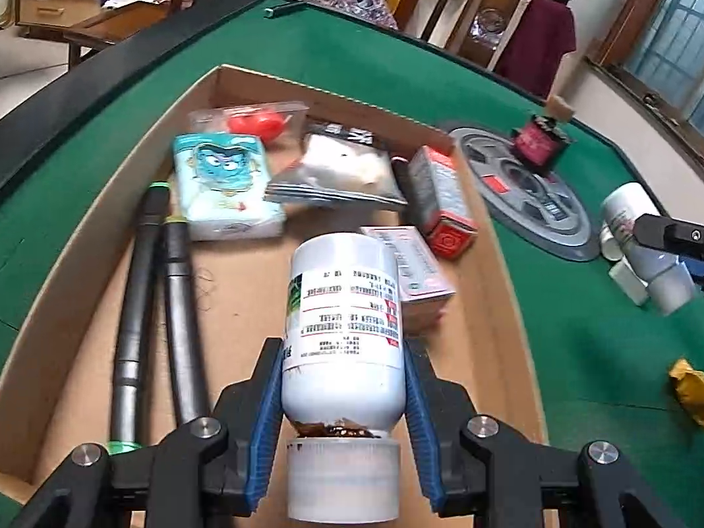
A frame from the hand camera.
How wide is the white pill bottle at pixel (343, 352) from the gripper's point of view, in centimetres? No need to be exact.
3
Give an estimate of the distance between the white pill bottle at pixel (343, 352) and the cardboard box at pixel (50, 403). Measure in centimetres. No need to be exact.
12
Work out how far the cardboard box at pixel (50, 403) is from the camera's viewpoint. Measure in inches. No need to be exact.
5
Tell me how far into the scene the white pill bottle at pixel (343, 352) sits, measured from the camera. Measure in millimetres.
98
